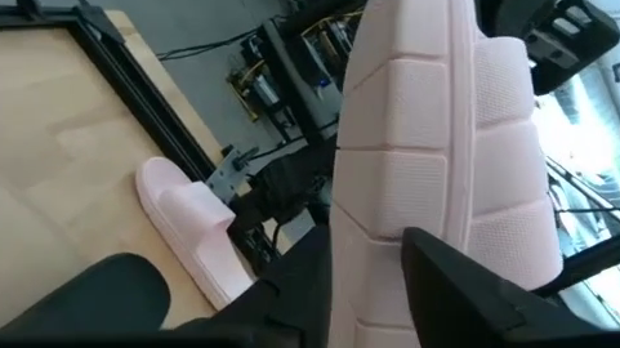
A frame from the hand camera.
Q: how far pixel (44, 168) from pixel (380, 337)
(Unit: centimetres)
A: Roughly 42.4 cm.
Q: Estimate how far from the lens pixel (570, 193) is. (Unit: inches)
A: Roughly 162.5 in.
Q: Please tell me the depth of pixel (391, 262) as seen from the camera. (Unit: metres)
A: Roughly 0.115 m.
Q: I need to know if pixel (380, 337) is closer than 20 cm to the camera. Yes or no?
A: Yes.
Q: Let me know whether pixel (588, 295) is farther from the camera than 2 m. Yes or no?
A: Yes.
